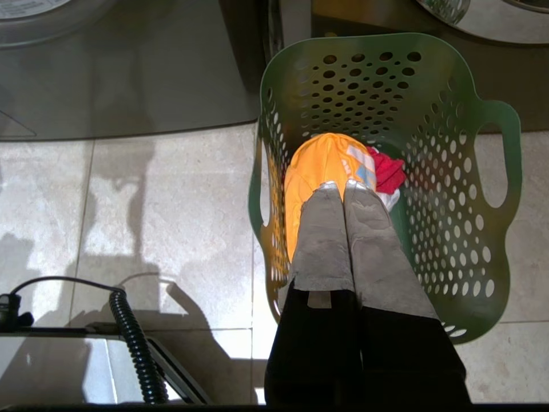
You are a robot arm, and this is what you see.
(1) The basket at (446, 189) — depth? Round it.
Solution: Roughly 52cm
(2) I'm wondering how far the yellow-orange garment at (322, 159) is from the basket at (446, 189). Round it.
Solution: Roughly 20cm
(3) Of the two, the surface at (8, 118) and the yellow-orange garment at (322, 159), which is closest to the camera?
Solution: The yellow-orange garment at (322, 159)
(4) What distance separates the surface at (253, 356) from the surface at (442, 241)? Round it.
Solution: Roughly 39cm
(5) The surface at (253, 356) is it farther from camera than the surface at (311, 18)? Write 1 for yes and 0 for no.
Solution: 1
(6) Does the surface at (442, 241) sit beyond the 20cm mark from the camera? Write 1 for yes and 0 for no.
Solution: 1
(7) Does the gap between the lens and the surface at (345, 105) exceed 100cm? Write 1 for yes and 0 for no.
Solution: 0
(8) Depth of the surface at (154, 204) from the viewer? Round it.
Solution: Roughly 76cm
